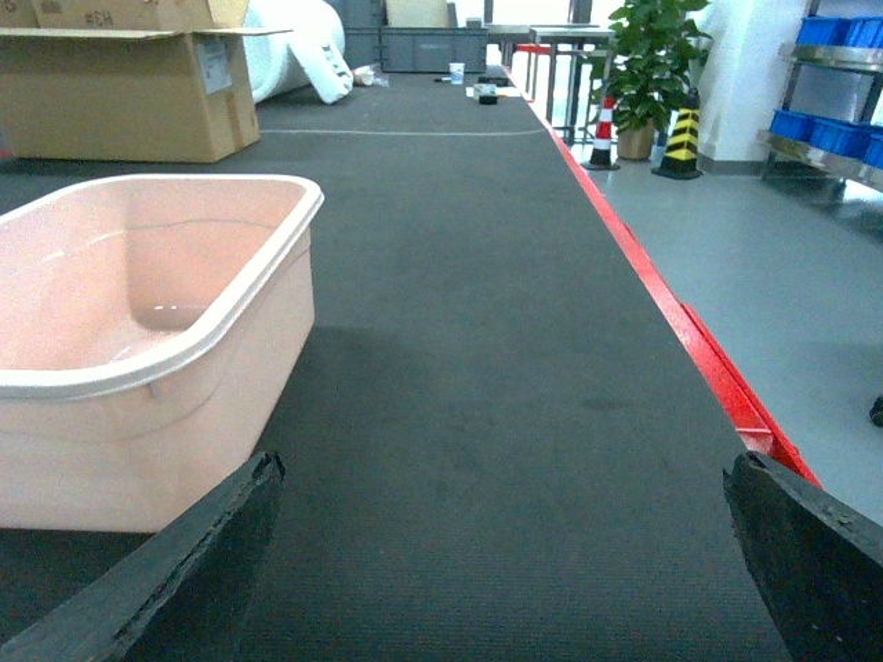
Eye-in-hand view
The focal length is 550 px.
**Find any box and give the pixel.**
(140, 415)

